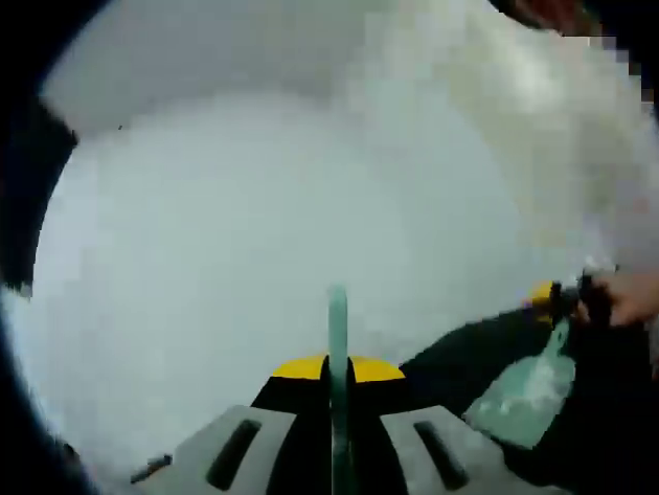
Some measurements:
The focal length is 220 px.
closer to camera (pixel (317, 131) vs the plain white wall near (258, 205)): The plain white wall near (258, 205).
closer to camera (pixel (507, 201) vs pixel (429, 150)): Pixel (507, 201).
closer to camera (pixel (189, 96) vs pixel (459, 372)): Pixel (459, 372).
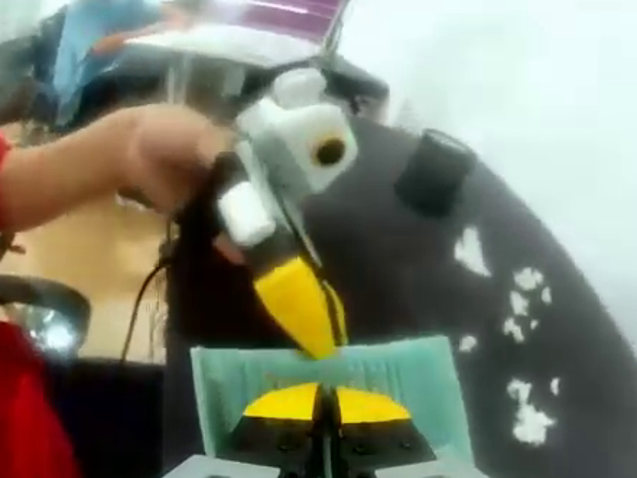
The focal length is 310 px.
closer to camera (pixel (493, 236) vs pixel (188, 419)): Pixel (188, 419).
closer to camera (pixel (581, 239) vs the small dark box near (436, 172)): The small dark box near (436, 172).
closer to camera (pixel (357, 104) vs pixel (230, 402)): Pixel (230, 402).
